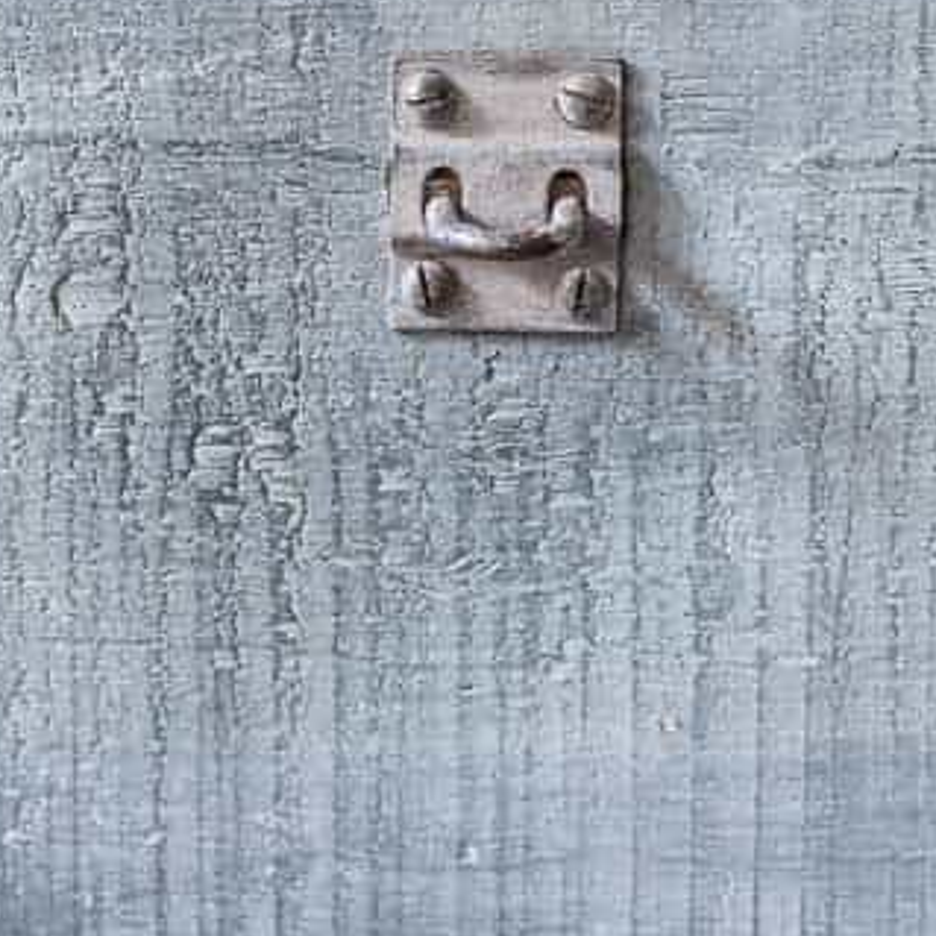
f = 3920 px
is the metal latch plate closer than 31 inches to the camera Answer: yes
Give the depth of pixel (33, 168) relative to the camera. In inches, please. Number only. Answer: 20.8
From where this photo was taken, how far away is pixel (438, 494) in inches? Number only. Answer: 21.0
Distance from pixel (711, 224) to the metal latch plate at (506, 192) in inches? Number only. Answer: 1.1
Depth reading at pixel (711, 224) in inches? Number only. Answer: 20.7
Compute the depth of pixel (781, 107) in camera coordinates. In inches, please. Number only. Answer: 20.6
